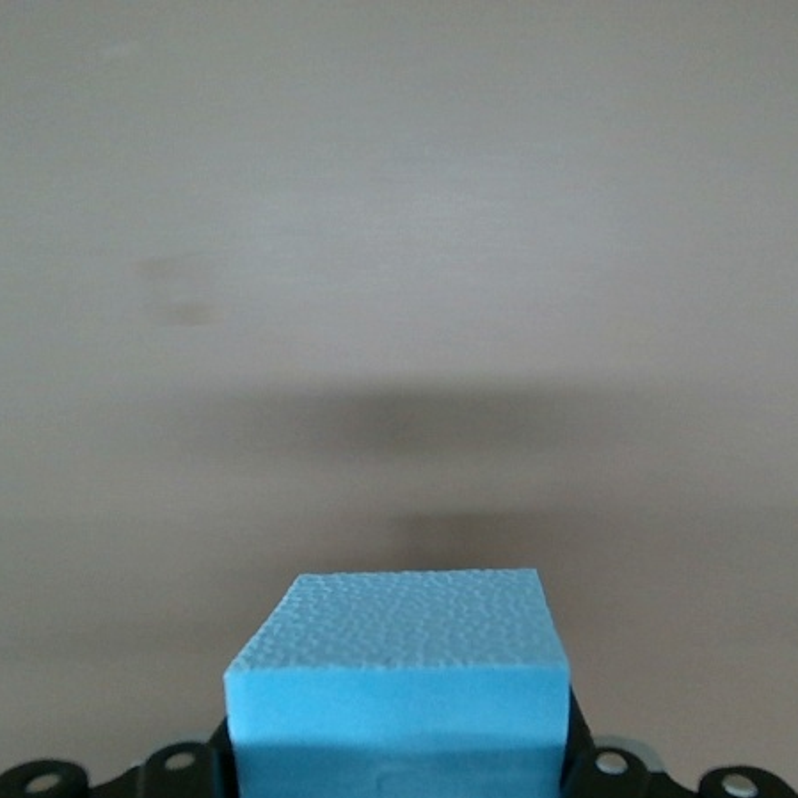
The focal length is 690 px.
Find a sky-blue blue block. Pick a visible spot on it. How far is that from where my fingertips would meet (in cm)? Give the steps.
Where the fingertips would meet: at (413, 694), depth ≈ 16.4 cm
Sky-blue blue block: at (399, 701), depth ≈ 12.4 cm
Ahead = object depth − fingertip depth = 12.4 − 16.4 = -4.0 cm
Right of the fingertips ≈ 0.0 cm
Down from the fingertips ≈ -1.4 cm
Straight-line distance = √(ahead² + right² + down²) = √((-4.0)² + 0.0² + (-1.4)²) = 4.2 cm
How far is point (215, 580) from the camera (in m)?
0.31
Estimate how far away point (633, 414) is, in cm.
30.4
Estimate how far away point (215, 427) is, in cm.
29.7
